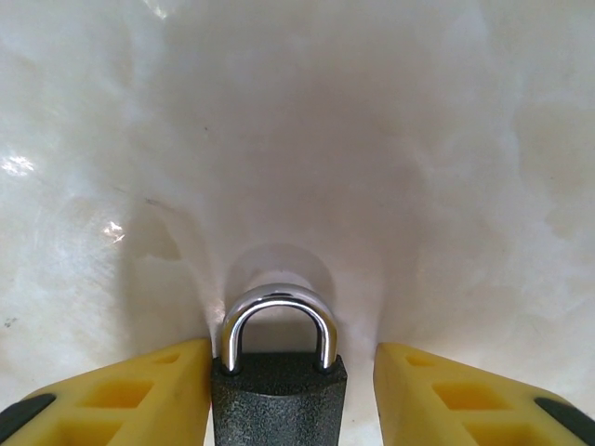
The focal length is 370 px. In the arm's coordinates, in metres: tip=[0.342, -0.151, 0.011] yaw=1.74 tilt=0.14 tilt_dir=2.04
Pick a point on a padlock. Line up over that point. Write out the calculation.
Padlock: at (278, 395)
Spot straight below the gripper: (294, 359)
Gap right in the image ≈ -0.005 m
Gap up in the image ≈ 0.002 m
Image right, in the arm's axes = (cos(yaw), sin(yaw)) = (cos(1.74), sin(1.74)) = (-0.168, 0.986)
Image up, in the arm's axes = (-sin(yaw), cos(yaw)) = (-0.986, -0.168)
Move = gap right * image right + gap up * image up = -0.005 * (-0.168, 0.986) + 0.002 * (-0.986, -0.168) = (-0.001, -0.005) m
New position = tip + move = (0.342, -0.151) + (-0.001, -0.005) = (0.341, -0.156) m
Distance to move = sqrt((-0.001)^2 + (-0.005)^2) = 0.005 m
Already lined up (within 0.02 m)? 0.005 < 0.02, so yes
